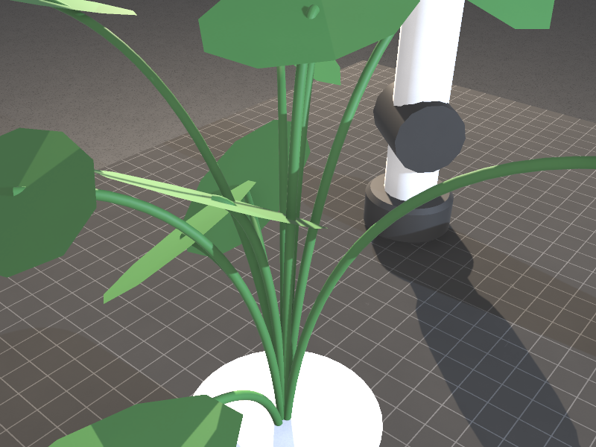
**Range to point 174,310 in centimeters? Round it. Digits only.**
51

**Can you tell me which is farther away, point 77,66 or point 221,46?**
point 77,66

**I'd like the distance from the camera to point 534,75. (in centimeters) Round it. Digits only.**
339

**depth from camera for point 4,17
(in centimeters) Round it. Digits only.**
406

